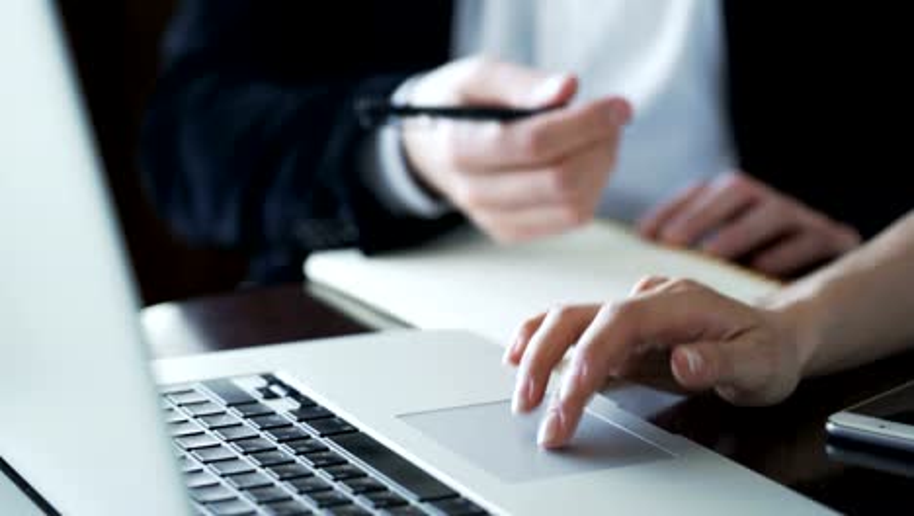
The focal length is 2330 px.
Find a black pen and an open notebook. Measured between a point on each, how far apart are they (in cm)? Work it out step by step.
Black pen: at (442, 112), depth: about 140.0 cm
Open notebook: at (504, 276), depth: about 135.3 cm
Difference in the image plane: about 10.5 cm
Depth difference = 140.0 - 135.3 = 4.7 cm
Total distance = sqrt(difference in the image plane^2 + depth difference^2) = sqrt(10.5^2 + 4.7^2) = 11.5 cm
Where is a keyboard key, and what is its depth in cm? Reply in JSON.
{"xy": [393, 466], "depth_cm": 103.0}
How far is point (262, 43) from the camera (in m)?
1.67
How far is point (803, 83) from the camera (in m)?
1.63
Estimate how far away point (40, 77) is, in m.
0.84
